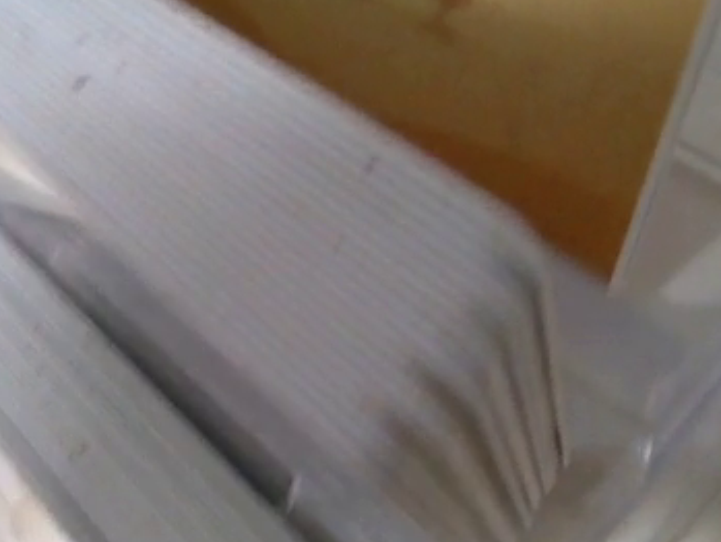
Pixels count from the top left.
Input: what is distance between point (664, 284) and point (315, 17)
In centimeters, please. Round it. Write numbers in words.
Output: six centimetres
Input: Find the distance between point (664, 284) and the camera. In centimeters, please. Round it. Write numbers in words.
Output: eleven centimetres
Input: Point (662, 408) is how far from the camera? In centimeters, please. Round it. Write numbers in words.
Output: eleven centimetres
